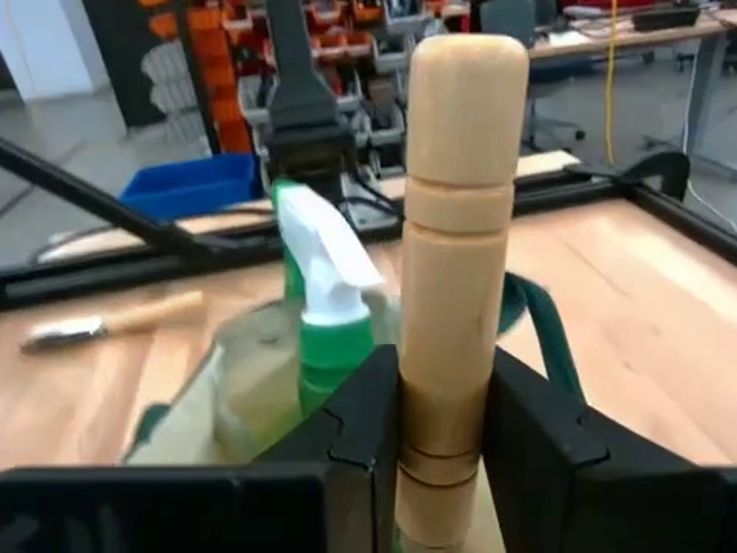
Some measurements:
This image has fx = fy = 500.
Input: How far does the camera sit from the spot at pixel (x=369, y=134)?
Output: The camera sees the spot at pixel (x=369, y=134) at a depth of 211.3cm.
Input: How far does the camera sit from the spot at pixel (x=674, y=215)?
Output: The camera sees the spot at pixel (x=674, y=215) at a depth of 52.0cm.
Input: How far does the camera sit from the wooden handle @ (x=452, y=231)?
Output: The camera sees the wooden handle @ (x=452, y=231) at a depth of 7.2cm.
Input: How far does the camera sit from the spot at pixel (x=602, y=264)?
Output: The camera sees the spot at pixel (x=602, y=264) at a depth of 47.4cm.
